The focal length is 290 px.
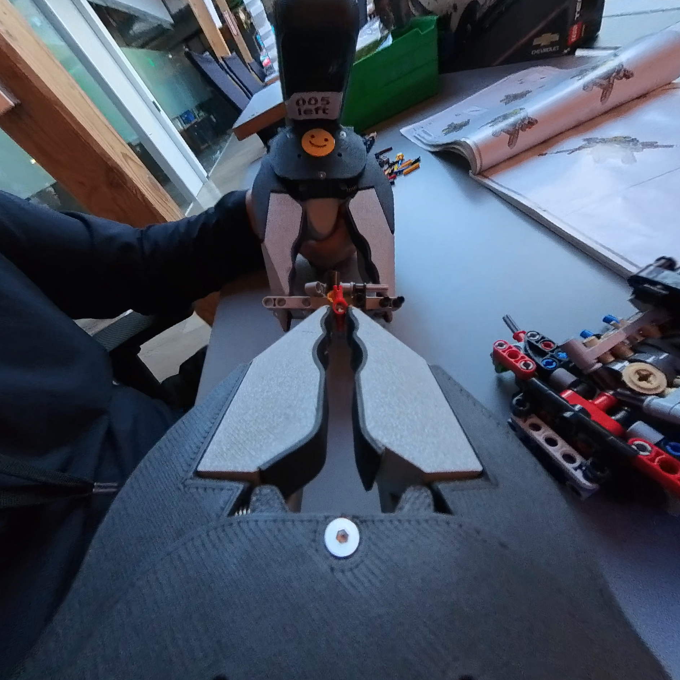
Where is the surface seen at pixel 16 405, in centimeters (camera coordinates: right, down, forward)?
(-23.7, 4.8, 21.5)

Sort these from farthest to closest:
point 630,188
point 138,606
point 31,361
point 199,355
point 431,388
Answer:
point 199,355, point 31,361, point 630,188, point 431,388, point 138,606

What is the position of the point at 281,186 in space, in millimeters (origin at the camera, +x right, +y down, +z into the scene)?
(-43, -115, 215)

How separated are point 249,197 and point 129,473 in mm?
282

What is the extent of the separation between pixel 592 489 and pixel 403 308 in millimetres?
153

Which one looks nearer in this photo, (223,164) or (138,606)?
(138,606)

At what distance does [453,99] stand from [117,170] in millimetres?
928

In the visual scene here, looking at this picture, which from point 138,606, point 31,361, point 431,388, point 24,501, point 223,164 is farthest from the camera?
point 223,164

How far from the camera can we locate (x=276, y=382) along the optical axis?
88mm

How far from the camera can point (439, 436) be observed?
7.2 cm

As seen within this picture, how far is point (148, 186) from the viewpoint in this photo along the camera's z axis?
964mm

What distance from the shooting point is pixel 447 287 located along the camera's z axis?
0.230 m

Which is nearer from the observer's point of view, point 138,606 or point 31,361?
point 138,606

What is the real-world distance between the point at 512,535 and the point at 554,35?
0.675 m

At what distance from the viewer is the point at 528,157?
0.291 m

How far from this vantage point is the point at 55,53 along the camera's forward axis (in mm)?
3216

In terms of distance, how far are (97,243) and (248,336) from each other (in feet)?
0.733

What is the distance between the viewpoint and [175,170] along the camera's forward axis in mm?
4042

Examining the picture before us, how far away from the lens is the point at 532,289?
0.198 metres

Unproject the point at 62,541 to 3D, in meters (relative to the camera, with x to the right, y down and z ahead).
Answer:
(-0.187, 0.136, 0.198)

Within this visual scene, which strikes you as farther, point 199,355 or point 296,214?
point 199,355

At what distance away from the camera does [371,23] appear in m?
0.703

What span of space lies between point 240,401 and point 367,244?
0.528 feet
